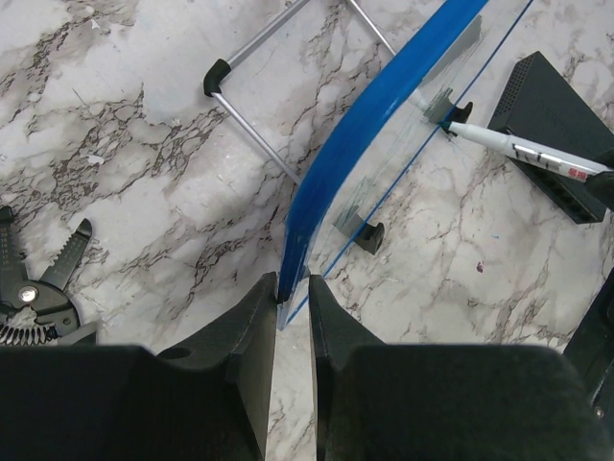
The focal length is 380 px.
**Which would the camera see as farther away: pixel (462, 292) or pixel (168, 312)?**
Pixel (462, 292).

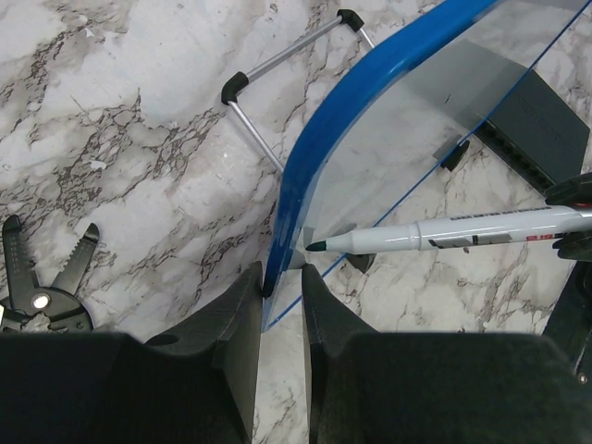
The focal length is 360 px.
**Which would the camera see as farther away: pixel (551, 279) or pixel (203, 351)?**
Pixel (551, 279).

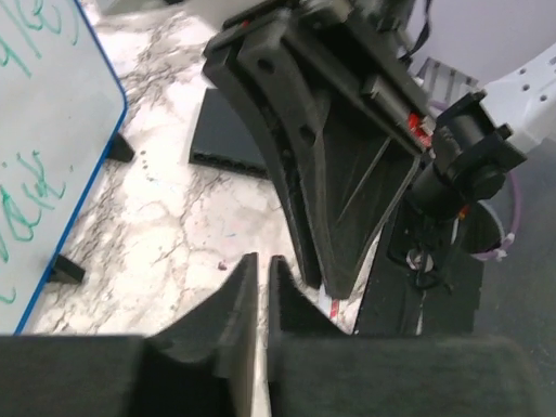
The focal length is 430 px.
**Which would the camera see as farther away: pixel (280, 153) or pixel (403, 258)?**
Pixel (403, 258).

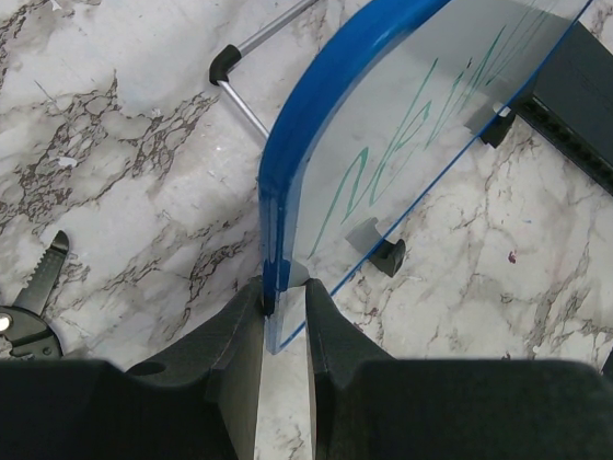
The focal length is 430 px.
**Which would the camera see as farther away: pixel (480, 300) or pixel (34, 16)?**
Pixel (480, 300).

